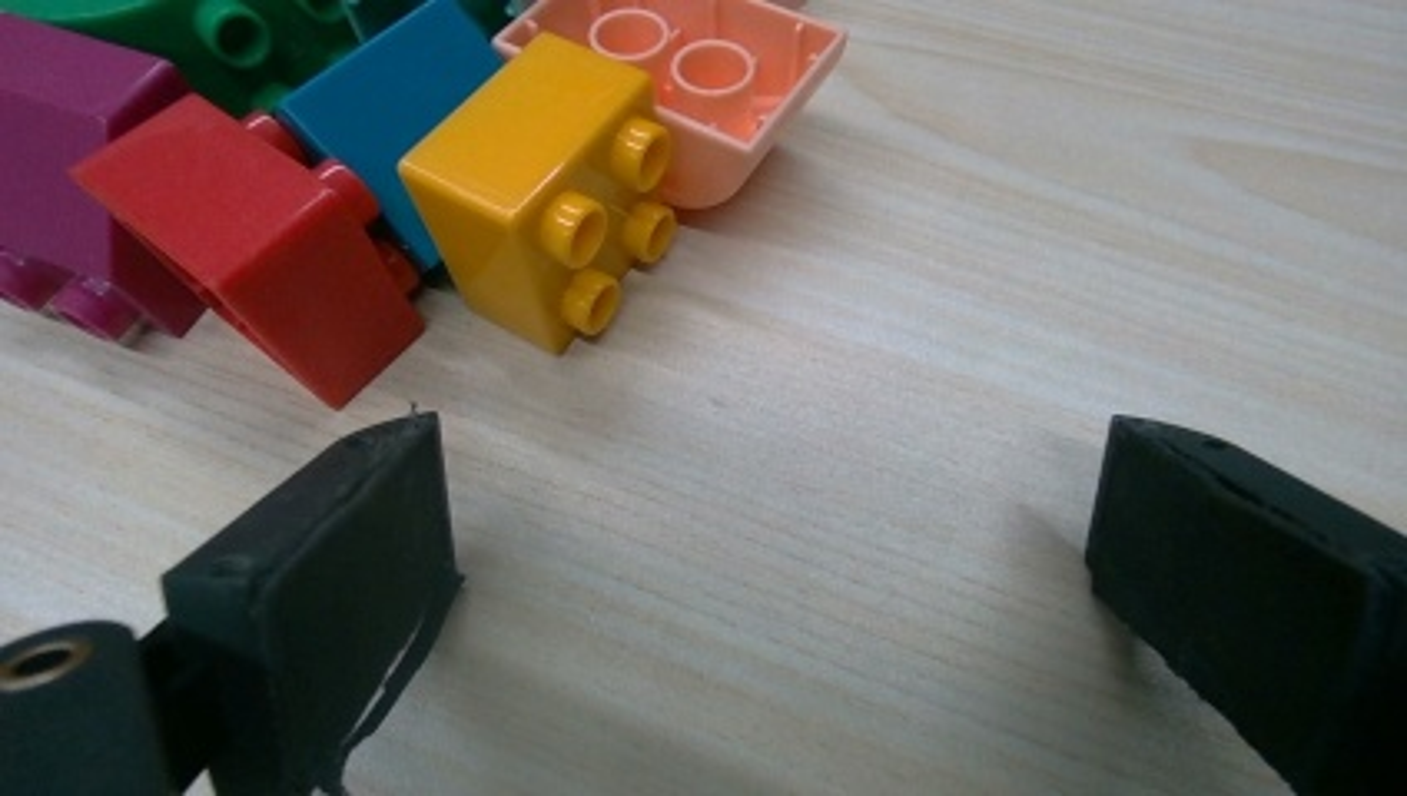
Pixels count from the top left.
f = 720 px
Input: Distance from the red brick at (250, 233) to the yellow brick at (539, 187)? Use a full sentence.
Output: As the crow flies, the yellow brick at (539, 187) to the red brick at (250, 233) is 0.035 m.
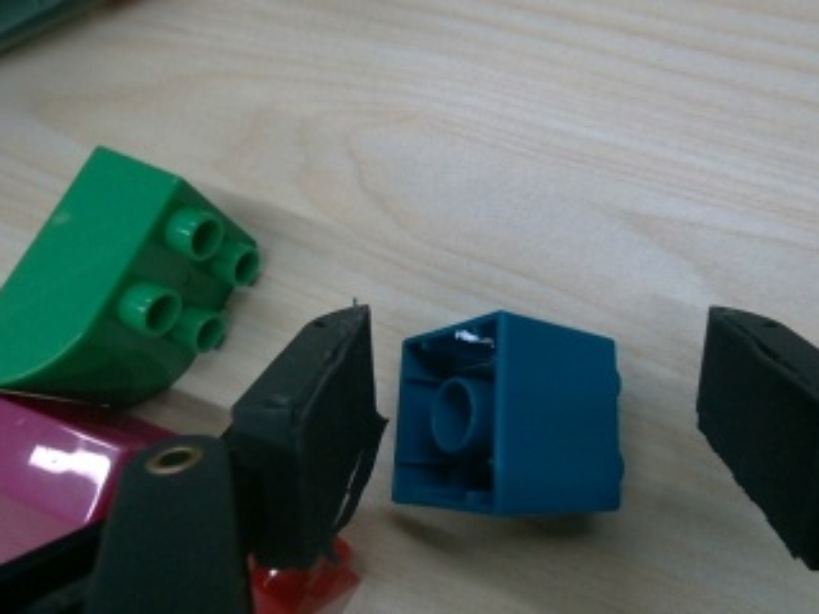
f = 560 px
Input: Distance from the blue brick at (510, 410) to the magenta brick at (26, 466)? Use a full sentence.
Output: As the crow flies, the magenta brick at (26, 466) to the blue brick at (510, 410) is 0.078 m.
